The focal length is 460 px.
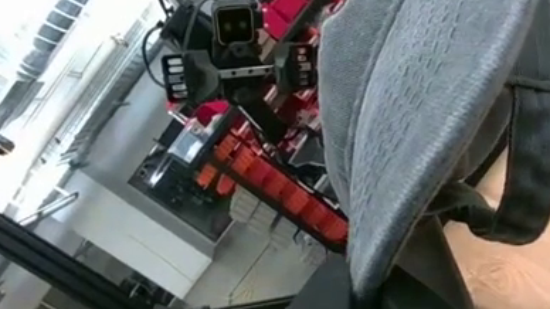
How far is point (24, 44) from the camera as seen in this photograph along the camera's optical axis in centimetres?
389.1

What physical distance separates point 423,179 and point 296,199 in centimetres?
272.4

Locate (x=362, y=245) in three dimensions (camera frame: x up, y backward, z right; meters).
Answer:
(-0.018, -0.088, 0.017)

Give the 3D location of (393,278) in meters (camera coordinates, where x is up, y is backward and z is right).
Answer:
(-0.024, -0.085, 0.023)

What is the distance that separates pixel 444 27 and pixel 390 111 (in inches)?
0.78

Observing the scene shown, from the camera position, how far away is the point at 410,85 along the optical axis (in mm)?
94

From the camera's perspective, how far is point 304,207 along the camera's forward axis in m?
2.799

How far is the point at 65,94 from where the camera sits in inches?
184.92

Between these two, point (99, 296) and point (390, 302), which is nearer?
point (390, 302)

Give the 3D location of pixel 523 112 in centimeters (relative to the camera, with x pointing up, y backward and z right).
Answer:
(0.9, -9.9, 5.6)

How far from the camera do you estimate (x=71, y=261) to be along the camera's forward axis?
2.035 ft

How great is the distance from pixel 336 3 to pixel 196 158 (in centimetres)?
120.1

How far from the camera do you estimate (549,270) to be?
41.7cm

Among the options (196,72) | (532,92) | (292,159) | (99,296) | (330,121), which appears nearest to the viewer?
(532,92)

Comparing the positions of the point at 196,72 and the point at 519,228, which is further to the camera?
the point at 196,72

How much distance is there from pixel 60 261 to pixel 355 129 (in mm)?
606

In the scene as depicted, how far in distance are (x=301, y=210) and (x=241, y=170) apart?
0.438m

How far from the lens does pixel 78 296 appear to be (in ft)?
2.008

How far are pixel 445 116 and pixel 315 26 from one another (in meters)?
2.258

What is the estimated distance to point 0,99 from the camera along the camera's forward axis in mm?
3897

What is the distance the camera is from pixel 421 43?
97mm

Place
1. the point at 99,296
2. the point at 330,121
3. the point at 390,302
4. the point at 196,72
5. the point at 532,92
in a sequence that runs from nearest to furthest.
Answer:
the point at 390,302, the point at 532,92, the point at 330,121, the point at 196,72, the point at 99,296

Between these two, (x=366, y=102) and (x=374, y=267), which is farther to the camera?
(x=366, y=102)
